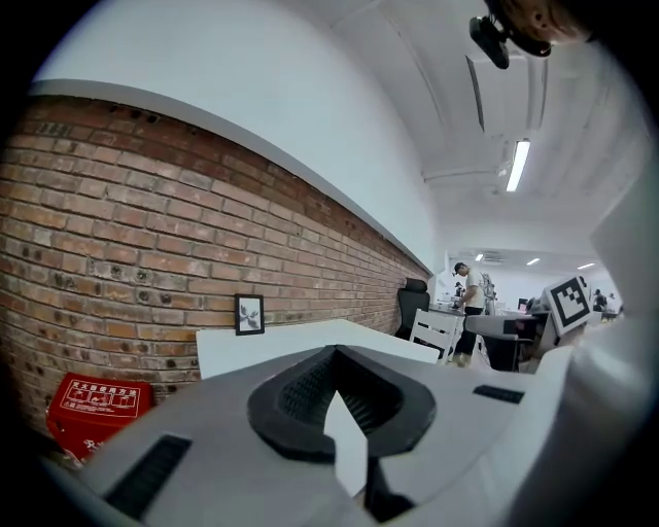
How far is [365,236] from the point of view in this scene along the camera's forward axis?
44.64 inches

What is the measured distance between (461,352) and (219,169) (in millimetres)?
3573

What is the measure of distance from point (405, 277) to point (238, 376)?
2.108 m

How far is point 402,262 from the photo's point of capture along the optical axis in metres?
1.769

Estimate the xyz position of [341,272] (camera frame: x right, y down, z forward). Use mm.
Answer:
(68, 46, 958)

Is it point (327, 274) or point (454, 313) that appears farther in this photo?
point (454, 313)

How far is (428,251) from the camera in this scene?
239.9 centimetres

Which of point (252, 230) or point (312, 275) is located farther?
point (312, 275)

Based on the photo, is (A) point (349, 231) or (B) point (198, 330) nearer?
(B) point (198, 330)

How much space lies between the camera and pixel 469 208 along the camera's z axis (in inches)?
110.06

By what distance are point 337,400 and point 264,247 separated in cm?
57.0

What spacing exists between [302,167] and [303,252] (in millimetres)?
383

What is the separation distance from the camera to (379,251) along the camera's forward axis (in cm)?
131.7

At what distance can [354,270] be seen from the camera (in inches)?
41.86

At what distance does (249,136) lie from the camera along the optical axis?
398mm

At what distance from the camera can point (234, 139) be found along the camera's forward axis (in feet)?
1.332

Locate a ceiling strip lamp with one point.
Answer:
[519, 165]

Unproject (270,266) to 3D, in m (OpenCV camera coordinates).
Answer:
(-0.252, 0.005, 0.626)
